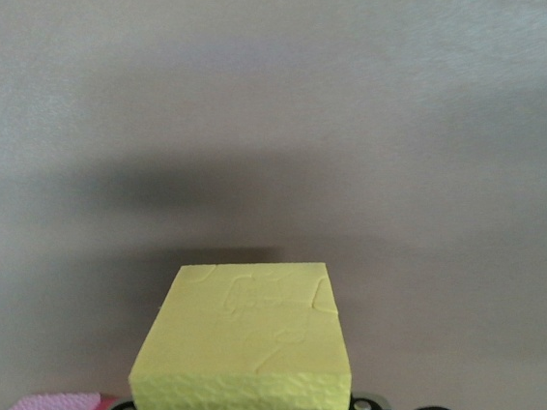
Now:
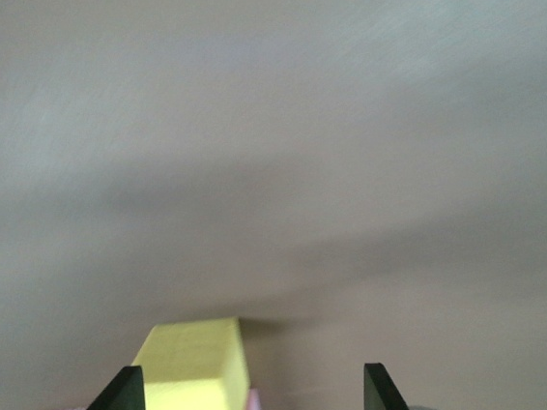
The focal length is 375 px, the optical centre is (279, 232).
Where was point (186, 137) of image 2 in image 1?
[234, 92]
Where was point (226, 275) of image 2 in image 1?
[263, 262]
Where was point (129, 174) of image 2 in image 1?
[164, 132]
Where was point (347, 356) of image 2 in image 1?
[394, 373]
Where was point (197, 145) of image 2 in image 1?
[247, 103]
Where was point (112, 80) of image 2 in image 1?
[154, 16]
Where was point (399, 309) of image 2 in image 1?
[466, 326]
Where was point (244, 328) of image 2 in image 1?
hidden
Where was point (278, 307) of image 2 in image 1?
hidden
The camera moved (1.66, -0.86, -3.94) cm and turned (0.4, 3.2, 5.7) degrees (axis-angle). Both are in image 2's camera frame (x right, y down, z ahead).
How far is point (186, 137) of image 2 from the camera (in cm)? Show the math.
In image 1: (234, 92)
Lens distortion: small
With the camera's turn undone = (234, 92) rotated by (-0.4, -3.2, -5.7) degrees = (199, 100)
Shift in y = 100 − 137 = -37 px
Pixels from centre = 100 − 232 = -132 px
Depth = (focal length × move down − pixels from centre × move ahead) / shift = (375 × (-0.86) − (-132) × (-3.94)) / (-37) = (-322.5 − 520.08) / (-37) = -842.58 / (-37) = 22.8 cm
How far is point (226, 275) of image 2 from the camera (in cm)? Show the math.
In image 1: (263, 262)
Lens distortion: small
With the camera's turn undone = (263, 262) rotated by (-0.4, -3.2, -5.7) degrees = (245, 267)
Shift in x = 245 − 226 = 19 px
Pixels from centre = 245 − 279 = -34 px
Depth = (focal length × move right − pixels from centre × move ahead) / shift = (375 × 1.66 − (-34) × (-3.94)) / 19 = (622.5 − 133.96) / 19 = 488.54 / 19 = 25.7 cm
